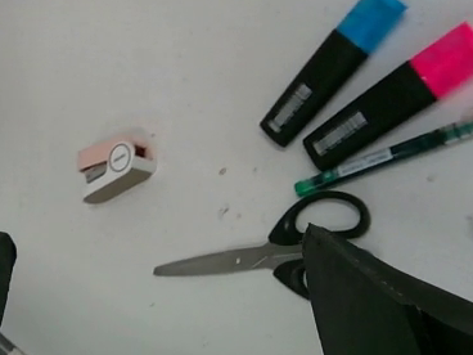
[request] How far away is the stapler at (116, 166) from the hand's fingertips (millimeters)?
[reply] 223
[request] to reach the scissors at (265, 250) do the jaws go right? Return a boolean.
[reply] True
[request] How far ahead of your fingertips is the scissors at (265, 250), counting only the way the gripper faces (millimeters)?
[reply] 85
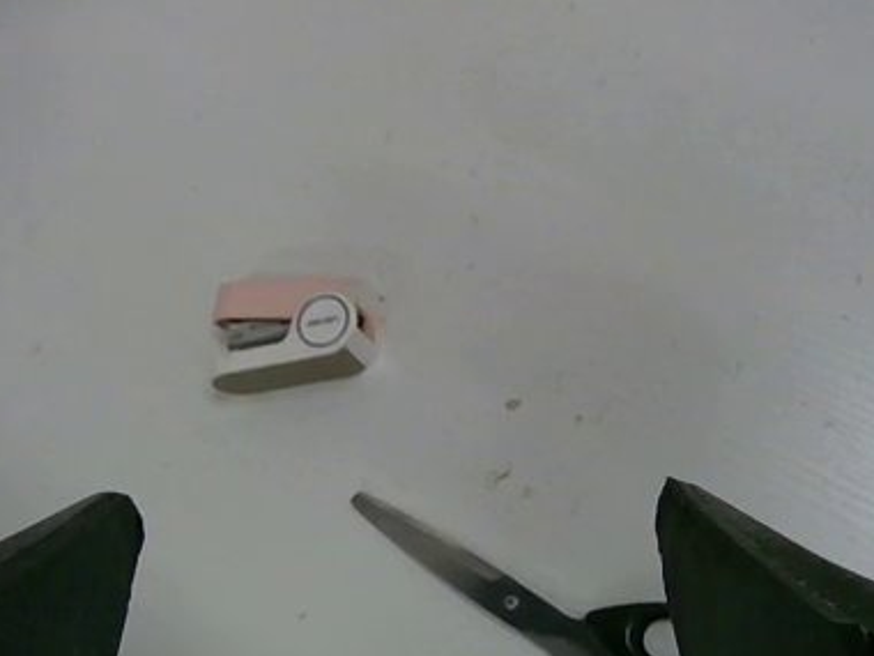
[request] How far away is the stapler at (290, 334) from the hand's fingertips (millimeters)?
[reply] 200
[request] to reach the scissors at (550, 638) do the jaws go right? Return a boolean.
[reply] True
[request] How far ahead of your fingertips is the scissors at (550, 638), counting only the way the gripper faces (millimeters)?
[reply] 50
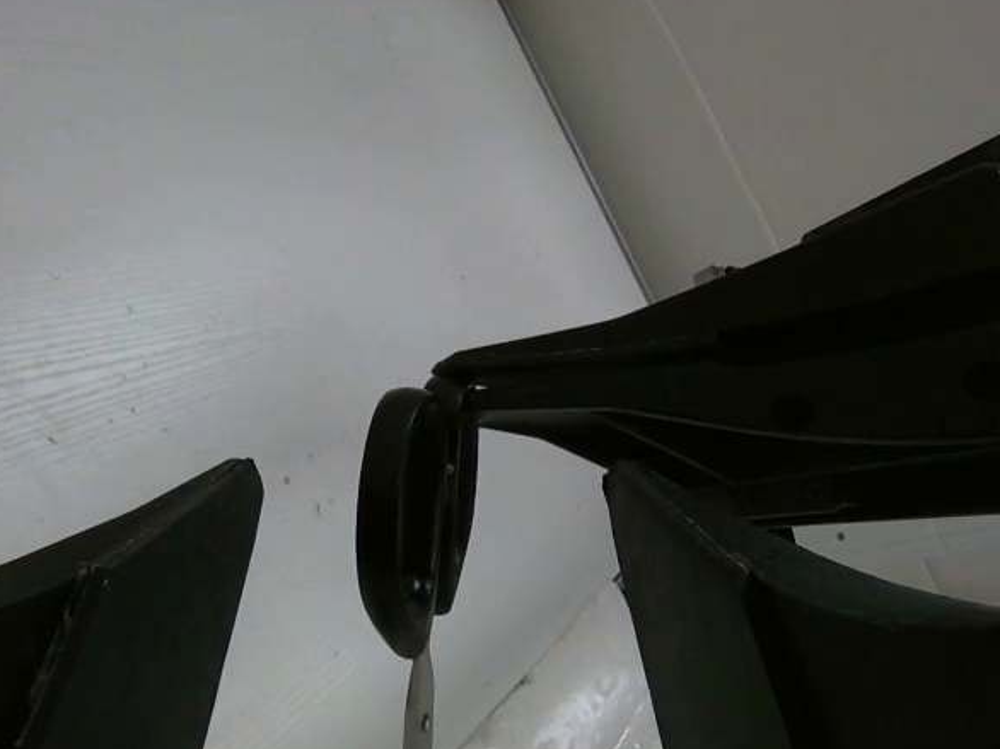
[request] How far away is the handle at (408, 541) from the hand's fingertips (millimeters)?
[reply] 21
